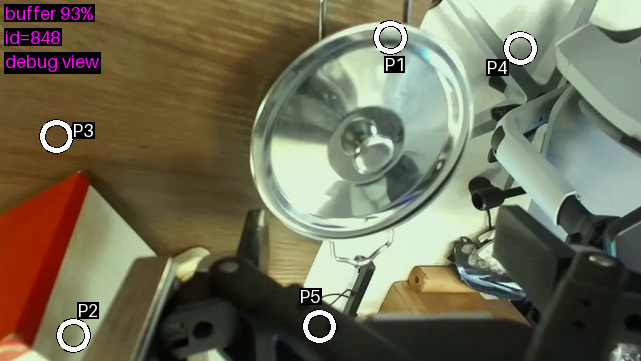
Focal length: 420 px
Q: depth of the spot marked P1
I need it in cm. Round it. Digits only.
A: 16
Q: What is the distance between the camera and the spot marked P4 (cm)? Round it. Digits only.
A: 111
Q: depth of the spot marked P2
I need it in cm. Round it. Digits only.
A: 13
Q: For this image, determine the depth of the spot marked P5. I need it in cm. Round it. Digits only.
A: 8
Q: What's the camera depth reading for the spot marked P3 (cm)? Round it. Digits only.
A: 18
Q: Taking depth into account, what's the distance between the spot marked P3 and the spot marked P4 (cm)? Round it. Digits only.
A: 118
